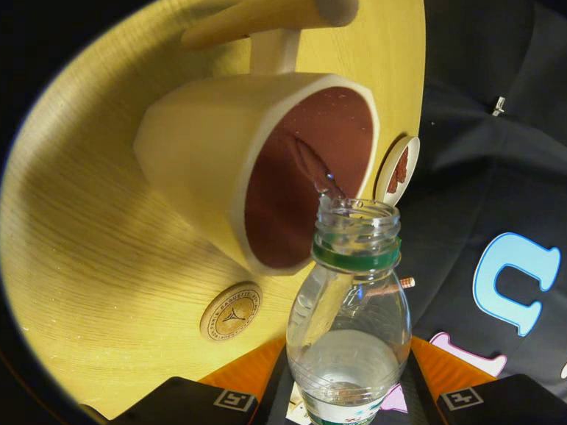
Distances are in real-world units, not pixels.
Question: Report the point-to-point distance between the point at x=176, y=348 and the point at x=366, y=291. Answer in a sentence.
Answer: The actual distance between the point at x=176, y=348 and the point at x=366, y=291 is close to 9.3 in.

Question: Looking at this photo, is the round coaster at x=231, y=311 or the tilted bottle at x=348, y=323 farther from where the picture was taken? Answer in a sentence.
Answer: Comparing how far the round coaster at x=231, y=311 and the tilted bottle at x=348, y=323 are from the camera, the farther is the round coaster.

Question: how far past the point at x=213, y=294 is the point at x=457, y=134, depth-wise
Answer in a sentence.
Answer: The depth of the point at x=457, y=134 minus the depth of the point at x=213, y=294 comes out to 18.1 in.

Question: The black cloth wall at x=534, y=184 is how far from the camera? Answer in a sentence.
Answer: Along the camera's viewing axis, the black cloth wall at x=534, y=184 is 19.3 in out.

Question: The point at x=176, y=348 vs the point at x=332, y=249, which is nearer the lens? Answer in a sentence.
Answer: In the comparison between the point at x=176, y=348 and the point at x=332, y=249, the closer to the camera is the point at x=332, y=249.

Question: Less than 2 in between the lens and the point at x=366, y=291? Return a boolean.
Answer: false

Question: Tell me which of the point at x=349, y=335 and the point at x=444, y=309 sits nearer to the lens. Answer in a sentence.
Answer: For the point at x=349, y=335 versus the point at x=444, y=309, closer to the camera is the point at x=349, y=335.

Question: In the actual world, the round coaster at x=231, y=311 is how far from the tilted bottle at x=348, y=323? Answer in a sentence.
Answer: The distance of the round coaster at x=231, y=311 from the tilted bottle at x=348, y=323 is about 7.7 in.

